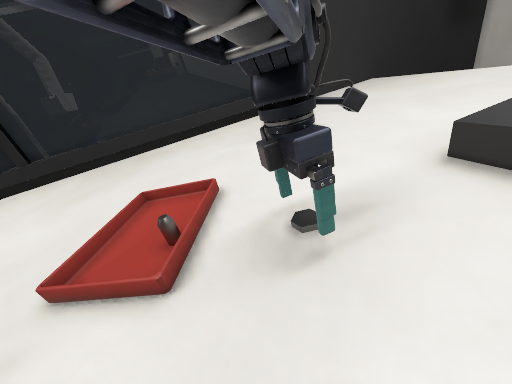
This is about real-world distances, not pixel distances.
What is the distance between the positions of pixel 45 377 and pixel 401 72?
7.329ft

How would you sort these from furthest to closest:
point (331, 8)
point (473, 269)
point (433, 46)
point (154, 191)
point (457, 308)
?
point (433, 46) > point (331, 8) > point (154, 191) > point (473, 269) > point (457, 308)

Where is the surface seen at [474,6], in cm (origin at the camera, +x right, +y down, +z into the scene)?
(164.9, -140.0, 161.2)

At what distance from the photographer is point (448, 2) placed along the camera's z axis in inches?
60.25

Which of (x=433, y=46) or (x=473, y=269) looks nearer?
(x=473, y=269)

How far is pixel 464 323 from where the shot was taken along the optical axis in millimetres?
187

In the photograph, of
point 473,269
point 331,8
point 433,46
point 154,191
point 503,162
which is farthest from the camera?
point 433,46

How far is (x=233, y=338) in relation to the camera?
225mm

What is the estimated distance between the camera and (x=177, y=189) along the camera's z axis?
0.56 m

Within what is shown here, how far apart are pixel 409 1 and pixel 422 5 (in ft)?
0.41

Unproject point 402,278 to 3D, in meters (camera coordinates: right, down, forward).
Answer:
(0.161, 0.095, 0.235)

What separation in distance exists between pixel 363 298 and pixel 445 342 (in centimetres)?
6.7

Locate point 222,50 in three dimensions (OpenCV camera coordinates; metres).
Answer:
(-0.029, -0.122, 0.185)

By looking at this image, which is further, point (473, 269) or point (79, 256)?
point (79, 256)

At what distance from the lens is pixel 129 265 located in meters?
0.36

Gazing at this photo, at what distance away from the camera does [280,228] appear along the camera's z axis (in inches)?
14.13

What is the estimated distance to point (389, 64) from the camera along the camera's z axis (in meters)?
1.57

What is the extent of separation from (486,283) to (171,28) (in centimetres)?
34.6

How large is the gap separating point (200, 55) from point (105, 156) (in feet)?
4.39

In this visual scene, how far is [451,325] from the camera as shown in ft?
0.62

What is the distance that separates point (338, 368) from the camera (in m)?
0.18

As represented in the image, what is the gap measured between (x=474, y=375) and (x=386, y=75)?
193.4 cm

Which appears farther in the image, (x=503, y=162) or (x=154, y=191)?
(x=154, y=191)
